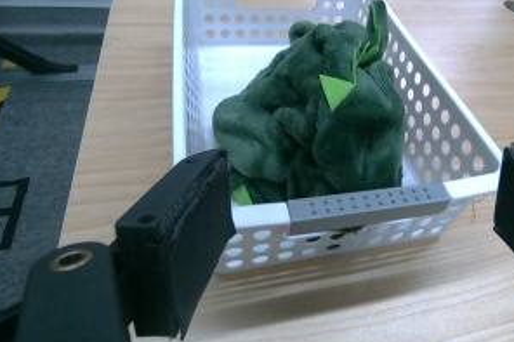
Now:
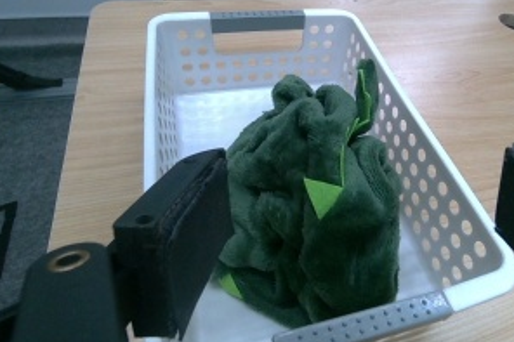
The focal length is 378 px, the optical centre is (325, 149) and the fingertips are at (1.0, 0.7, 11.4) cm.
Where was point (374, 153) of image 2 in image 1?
[383, 69]
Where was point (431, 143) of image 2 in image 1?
[436, 77]
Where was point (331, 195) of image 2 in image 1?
[343, 90]
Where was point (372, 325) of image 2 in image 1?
[378, 201]
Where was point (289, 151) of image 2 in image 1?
[305, 63]
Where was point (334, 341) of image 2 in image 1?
[343, 209]
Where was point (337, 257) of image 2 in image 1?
[348, 144]
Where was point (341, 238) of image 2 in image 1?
[351, 125]
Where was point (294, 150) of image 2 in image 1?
[310, 62]
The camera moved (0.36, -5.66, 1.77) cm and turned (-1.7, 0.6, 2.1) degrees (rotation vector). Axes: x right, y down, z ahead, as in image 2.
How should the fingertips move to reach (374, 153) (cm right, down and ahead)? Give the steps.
Same point in image 1: (383, 69)
Lens distortion: small
With the camera's turn undone = (383, 69) rotated by (1.7, -0.6, -2.1) degrees = (376, 55)
Disparity in y = 55 - 153 = -98 px
Pixels from centre = 55 - 149 = -94 px
Depth = (focal length * move down - pixels from centre * move ahead) / disparity = (378 * (-5.66) - (-94) * 1.77) / (-98) = (-2139.48 - (-166.38)) / (-98) = -1973.1 / (-98) = 20.1 cm
Right of the camera = (x - centre x) * depth / focal length = (374 - 325) * 20.1 / 378 = 2.6 cm
Down from the camera = (y - centre y) * depth / focal length = (153 - 149) * 20.1 / 378 = 0.2 cm
From the fingertips = (right, down, depth) - fingertips = (2.6, 0.2, 20.1) - (1.0, 0.7, 11.4) = (1.6, -0.5, 8.7) cm
Is that point where the fingertips would close? no
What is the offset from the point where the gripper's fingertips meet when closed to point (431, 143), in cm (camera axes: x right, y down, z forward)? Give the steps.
Same point in image 1: (436, 77)
Lens distortion: small
With the camera's turn undone = (436, 77) rotated by (1.7, -0.6, -2.1) degrees = (429, 62)
Disparity in y = 62 - 143 = -81 px
Pixels from centre = 62 - 149 = -87 px
Depth = (focal length * move down - pixels from centre * move ahead) / disparity = (378 * (-5.66) - (-87) * 1.77) / (-81) = (-2139.48 - (-153.99)) / (-81) = -1985.49 / (-81) = 24.5 cm
Right of the camera = (x - centre x) * depth / focal length = (431 - 325) * 24.5 / 378 = 6.9 cm
Down from the camera = (y - centre y) * depth / focal length = (143 - 149) * 24.5 / 378 = -0.4 cm
From the fingertips = (right, down, depth) - fingertips = (6.9, -0.4, 24.5) - (1.0, 0.7, 11.4) = (5.9, -1.1, 13.1) cm
Is that point where the fingertips would close? no
